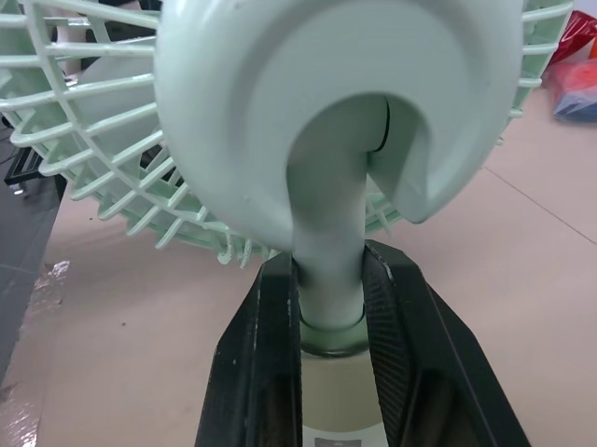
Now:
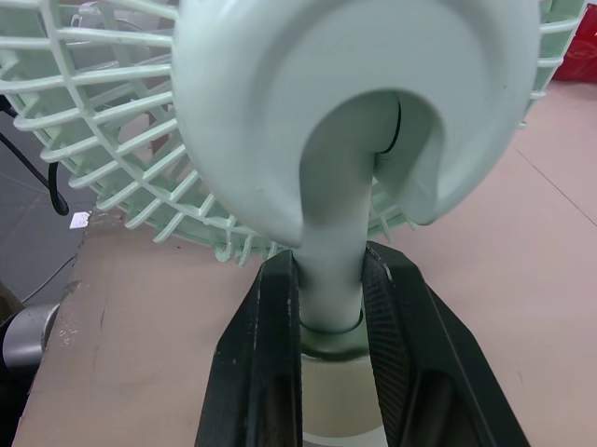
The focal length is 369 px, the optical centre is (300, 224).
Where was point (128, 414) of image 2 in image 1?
out of view
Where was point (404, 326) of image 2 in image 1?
on the gripper
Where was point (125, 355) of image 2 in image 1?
out of view
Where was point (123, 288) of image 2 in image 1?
[63, 385]
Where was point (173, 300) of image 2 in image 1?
[119, 389]
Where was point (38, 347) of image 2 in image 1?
out of view
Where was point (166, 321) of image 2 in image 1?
[111, 417]
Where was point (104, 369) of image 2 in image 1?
out of view
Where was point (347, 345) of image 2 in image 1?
moved
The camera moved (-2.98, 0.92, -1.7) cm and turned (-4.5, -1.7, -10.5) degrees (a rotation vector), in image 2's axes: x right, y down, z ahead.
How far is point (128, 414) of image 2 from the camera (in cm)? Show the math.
Match in image 1: out of view, so can't triangulate
Depth ≈ 18.3 cm
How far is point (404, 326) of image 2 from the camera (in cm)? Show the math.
Match in image 1: it moves with the camera, so can't triangulate
Depth ≈ 6.4 cm
